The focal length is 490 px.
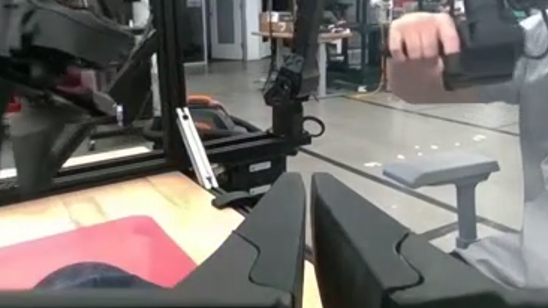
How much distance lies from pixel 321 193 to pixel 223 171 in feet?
2.580

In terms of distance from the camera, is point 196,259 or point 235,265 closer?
point 235,265

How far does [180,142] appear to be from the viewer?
817 millimetres

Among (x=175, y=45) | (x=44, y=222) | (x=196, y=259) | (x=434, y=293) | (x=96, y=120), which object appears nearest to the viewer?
(x=434, y=293)

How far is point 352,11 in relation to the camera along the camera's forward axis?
4910mm

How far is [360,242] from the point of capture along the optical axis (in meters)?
0.074

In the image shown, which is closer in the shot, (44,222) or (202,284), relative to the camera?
(202,284)

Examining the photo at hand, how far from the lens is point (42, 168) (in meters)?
0.382

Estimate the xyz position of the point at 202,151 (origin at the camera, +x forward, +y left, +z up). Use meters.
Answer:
(0.784, 0.116, 0.005)

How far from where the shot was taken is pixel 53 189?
741 mm

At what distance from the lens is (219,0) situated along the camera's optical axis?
16.531 ft

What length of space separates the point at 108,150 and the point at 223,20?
4.435 m

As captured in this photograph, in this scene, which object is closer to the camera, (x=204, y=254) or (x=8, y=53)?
(x=8, y=53)

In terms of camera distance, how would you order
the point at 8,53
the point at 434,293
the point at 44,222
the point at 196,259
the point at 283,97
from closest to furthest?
the point at 434,293
the point at 8,53
the point at 196,259
the point at 44,222
the point at 283,97

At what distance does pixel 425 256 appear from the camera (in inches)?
2.76

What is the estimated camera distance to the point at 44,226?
0.628 m

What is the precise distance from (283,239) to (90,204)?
67.9 cm

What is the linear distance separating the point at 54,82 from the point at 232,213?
336 millimetres

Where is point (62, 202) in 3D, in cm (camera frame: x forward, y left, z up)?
(70.3, 30.8, -7.0)

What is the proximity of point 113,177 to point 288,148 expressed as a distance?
1.114 feet

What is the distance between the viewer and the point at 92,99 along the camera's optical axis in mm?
402

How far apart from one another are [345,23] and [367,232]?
199.88 inches

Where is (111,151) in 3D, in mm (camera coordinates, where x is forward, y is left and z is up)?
(877, 296, 5)
